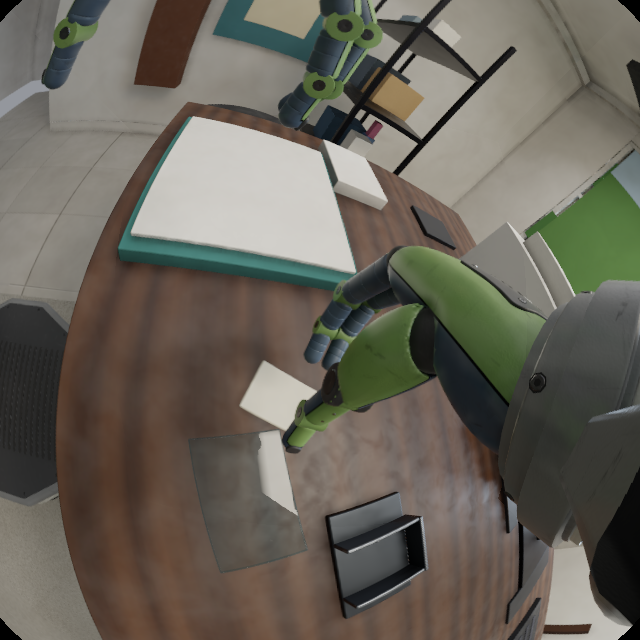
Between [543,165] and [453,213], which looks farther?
[543,165]

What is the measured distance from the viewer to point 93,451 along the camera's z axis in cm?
13.1

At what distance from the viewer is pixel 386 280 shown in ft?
0.440

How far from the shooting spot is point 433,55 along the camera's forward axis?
2.320 feet

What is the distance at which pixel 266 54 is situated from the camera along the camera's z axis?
1.050 metres

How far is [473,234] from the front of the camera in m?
2.287

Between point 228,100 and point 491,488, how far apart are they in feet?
7.439

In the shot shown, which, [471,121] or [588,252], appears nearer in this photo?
[588,252]

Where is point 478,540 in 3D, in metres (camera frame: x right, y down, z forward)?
(0.244, 0.339, 0.250)

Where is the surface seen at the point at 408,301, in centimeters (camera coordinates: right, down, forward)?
(3.3, -0.7, 9.4)

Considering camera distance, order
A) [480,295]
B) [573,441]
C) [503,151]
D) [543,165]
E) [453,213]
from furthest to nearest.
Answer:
1. [503,151]
2. [543,165]
3. [453,213]
4. [480,295]
5. [573,441]

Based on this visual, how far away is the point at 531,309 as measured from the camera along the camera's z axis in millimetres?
56

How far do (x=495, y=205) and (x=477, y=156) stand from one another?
520 millimetres

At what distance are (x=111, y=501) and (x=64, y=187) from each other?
1.759 m

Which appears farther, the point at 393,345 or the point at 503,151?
the point at 503,151

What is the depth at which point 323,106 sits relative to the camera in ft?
4.857

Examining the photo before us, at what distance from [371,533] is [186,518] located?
0.164 m

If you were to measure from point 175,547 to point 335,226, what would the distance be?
0.397 metres

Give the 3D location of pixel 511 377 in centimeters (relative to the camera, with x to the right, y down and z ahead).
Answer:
(4.2, 1.3, 4.6)

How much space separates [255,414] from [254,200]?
0.243 meters

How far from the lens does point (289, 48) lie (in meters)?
1.013

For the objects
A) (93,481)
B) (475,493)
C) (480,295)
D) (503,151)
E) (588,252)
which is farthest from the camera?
(503,151)

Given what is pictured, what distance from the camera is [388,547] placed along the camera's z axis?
0.194m
